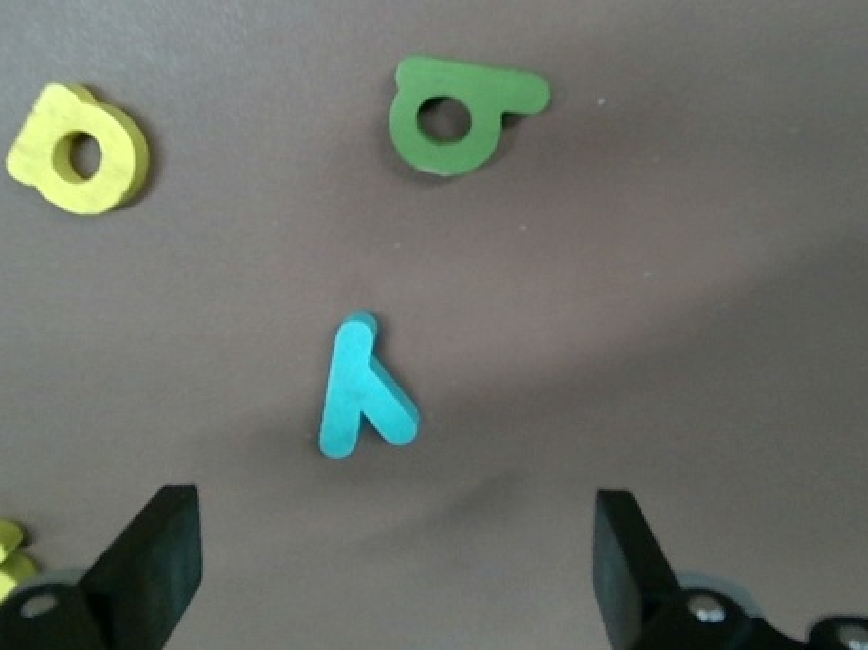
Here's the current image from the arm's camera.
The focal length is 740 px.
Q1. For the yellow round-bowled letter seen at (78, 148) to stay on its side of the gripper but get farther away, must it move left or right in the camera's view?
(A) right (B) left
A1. (B) left

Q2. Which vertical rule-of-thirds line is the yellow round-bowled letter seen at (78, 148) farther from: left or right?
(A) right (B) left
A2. (A) right

